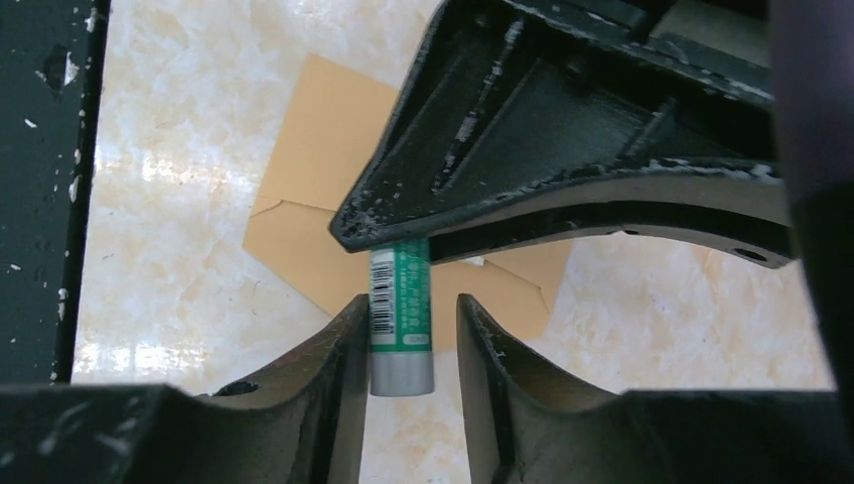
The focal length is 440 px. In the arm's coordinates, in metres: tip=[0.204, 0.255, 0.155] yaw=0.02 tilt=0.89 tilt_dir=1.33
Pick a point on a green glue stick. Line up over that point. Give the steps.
Green glue stick: pixel (399, 294)
Where the gripper would land: (415, 305)
Offset right in the picture ≈ -0.011 m
Offset up in the picture ≈ 0.006 m
Picture right, in the arm's axes = (cos(yaw), sin(yaw)) = (cos(0.02), sin(0.02)) = (1.000, 0.020)
Picture up, in the arm's axes = (-sin(yaw), cos(yaw)) = (-0.020, 1.000)
Move = offset right × picture right + offset up × picture up = -0.011 × (1.000, 0.020) + 0.006 × (-0.020, 1.000) = (-0.011, 0.006) m
New position = tip + move = (0.204, 0.255) + (-0.011, 0.006) = (0.193, 0.261) m
Distance to move = √((-0.011)² + 0.006²) = 0.013 m
Lined up to begin with (within 0.02 m)? 0.013 < 0.02, so yes
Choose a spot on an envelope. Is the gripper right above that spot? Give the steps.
Envelope: pixel (342, 103)
Where the gripper would land: (415, 305)
Offset right in the picture ≈ -0.007 m
Offset up in the picture ≈ 0.108 m
Picture right, in the arm's axes = (cos(yaw), sin(yaw)) = (cos(0.02), sin(0.02)) = (1.000, 0.020)
Picture up, in the arm's axes = (-sin(yaw), cos(yaw)) = (-0.020, 1.000)
Move = offset right × picture right + offset up × picture up = -0.007 × (1.000, 0.020) + 0.108 × (-0.020, 1.000) = (-0.009, 0.108) m
New position = tip + move = (0.204, 0.255) + (-0.009, 0.108) = (0.195, 0.363) m
Distance to move = √((-0.009)² + 0.108²) = 0.108 m
Lined up (within 0.02 m)? 0.108 ≥ 0.02, so no
